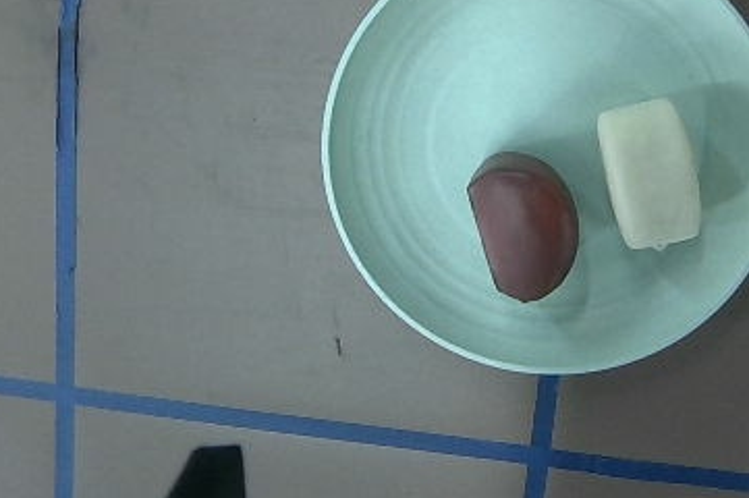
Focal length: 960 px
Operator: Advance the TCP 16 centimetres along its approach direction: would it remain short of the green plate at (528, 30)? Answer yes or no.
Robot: yes
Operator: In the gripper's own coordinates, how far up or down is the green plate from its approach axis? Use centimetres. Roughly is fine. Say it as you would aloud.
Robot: up by seven centimetres
